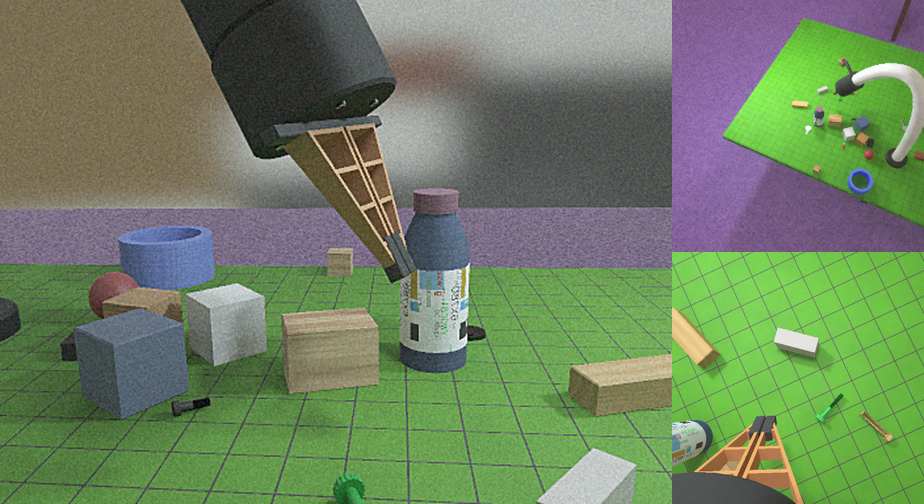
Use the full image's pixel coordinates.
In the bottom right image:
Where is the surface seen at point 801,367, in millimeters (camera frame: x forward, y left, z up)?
(252, -7, 13)

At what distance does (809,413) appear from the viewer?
0.242 m

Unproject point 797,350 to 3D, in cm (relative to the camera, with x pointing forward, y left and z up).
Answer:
(24.0, -0.1, 3.5)

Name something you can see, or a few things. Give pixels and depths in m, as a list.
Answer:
- block (796,342): 0.231 m
- bolt (828,408): 0.231 m

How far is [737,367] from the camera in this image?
262 millimetres

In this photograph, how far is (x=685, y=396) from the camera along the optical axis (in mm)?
264

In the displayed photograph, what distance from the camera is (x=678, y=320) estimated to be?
10.11 inches

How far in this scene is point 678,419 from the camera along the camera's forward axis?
0.261m

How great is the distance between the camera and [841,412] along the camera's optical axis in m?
0.238

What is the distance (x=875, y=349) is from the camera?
0.804 ft

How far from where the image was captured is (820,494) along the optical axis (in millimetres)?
226
